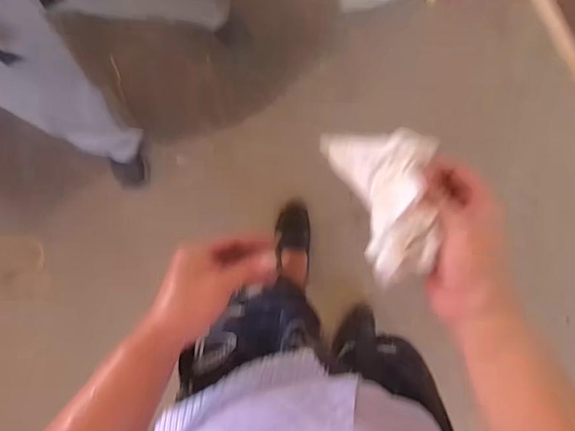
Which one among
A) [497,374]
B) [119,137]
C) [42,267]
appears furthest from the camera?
[42,267]

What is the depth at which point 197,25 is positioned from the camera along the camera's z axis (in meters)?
1.32

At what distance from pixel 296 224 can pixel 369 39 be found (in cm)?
54.4

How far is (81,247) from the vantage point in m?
1.48

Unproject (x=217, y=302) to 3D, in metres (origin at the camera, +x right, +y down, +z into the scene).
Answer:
(-0.064, 0.080, 0.425)

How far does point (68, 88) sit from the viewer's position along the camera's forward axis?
956 mm

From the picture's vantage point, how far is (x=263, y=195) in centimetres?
141.9

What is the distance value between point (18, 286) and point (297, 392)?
1.39 metres

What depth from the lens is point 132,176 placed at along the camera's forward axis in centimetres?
140.4

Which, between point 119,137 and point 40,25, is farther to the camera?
point 119,137

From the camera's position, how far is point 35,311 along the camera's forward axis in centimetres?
153.6

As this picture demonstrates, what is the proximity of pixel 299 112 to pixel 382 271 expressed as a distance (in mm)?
1034

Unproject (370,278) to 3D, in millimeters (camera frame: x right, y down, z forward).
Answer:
(236, 181, 1324)

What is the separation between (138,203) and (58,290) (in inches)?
15.84

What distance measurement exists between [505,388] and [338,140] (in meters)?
0.23

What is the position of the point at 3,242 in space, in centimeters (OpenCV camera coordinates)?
(-85.3, 8.0, 139.9)

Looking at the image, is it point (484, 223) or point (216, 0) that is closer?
point (484, 223)

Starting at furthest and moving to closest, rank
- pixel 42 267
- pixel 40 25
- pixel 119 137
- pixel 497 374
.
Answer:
pixel 42 267 → pixel 119 137 → pixel 40 25 → pixel 497 374

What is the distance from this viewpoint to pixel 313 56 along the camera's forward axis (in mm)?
1319

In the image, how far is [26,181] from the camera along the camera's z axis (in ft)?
4.97

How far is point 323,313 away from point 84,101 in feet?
2.78

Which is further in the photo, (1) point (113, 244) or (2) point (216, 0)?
(1) point (113, 244)

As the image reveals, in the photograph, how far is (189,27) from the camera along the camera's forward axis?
1327 millimetres
